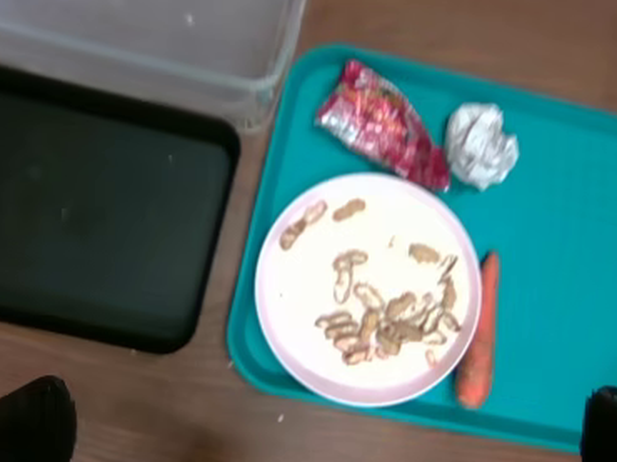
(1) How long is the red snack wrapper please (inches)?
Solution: That's around 4.8 inches.
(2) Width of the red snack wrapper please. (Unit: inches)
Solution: Looks like 2.2 inches.
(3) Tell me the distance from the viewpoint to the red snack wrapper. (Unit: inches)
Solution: 18.6 inches.
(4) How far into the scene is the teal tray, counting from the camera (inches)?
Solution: The camera is 19.5 inches from the teal tray.
